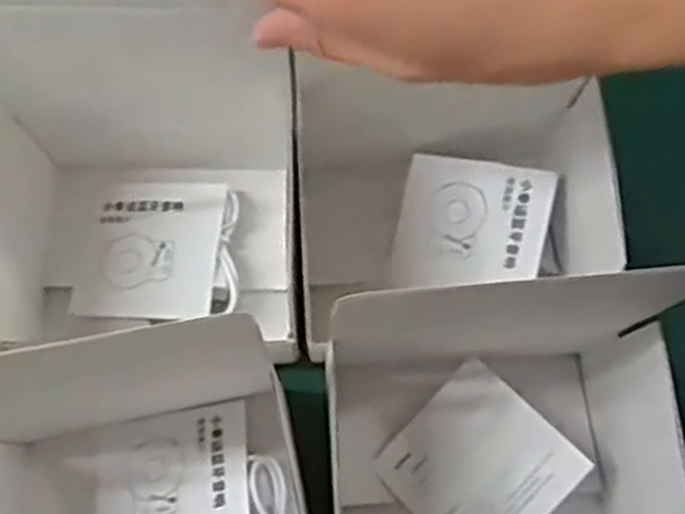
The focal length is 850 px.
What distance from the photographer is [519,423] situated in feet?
1.417

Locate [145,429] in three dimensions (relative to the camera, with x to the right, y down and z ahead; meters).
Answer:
(-0.104, 0.091, 0.450)

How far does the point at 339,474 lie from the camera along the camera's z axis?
0.439m

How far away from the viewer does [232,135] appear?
17.37 inches

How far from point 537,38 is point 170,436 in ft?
0.929

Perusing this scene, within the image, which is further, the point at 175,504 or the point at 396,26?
the point at 175,504

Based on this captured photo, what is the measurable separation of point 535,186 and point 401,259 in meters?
0.082

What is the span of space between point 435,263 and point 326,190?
76mm

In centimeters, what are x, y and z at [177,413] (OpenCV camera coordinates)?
(-8.8, 8.3, 45.2)

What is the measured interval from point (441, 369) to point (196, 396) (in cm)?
13.3

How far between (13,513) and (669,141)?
42.2cm

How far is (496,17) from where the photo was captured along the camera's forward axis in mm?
281

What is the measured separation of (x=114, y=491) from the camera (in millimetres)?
435

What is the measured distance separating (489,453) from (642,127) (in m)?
0.221

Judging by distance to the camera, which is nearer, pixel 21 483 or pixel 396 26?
pixel 396 26

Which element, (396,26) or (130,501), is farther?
(130,501)

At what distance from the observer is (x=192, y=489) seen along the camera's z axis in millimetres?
432

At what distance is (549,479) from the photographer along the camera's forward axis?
1.374 feet

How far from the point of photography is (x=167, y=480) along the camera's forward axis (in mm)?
435

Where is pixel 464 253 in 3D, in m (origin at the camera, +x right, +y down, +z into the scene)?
(0.065, -0.002, 0.456)

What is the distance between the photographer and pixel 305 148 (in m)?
0.480
